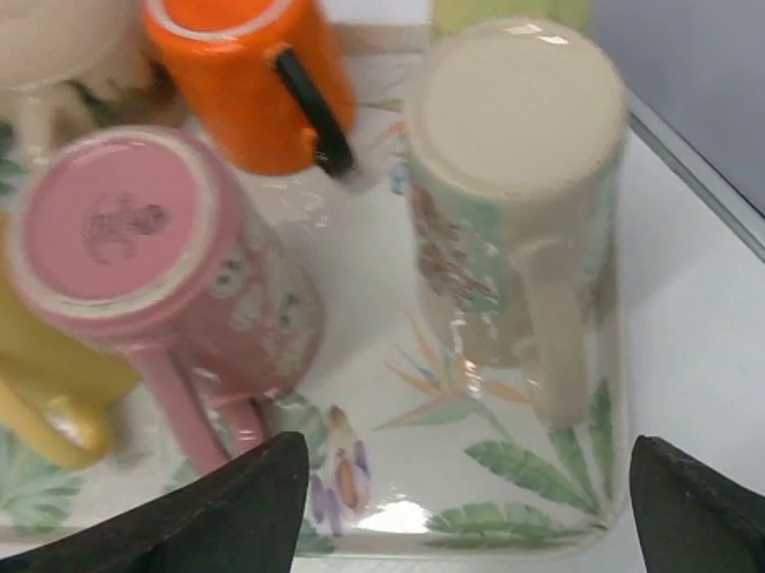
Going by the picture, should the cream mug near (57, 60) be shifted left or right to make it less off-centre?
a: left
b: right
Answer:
b
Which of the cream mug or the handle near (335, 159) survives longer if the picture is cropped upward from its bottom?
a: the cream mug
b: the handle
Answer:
a
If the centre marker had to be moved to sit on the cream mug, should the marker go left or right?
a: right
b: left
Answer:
b
